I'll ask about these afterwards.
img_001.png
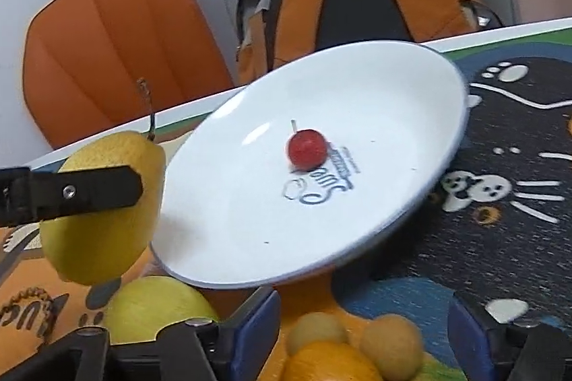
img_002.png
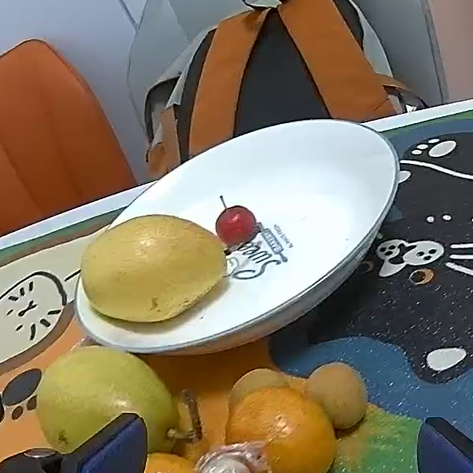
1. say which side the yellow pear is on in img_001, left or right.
left
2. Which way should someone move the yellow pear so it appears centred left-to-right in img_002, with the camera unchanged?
right
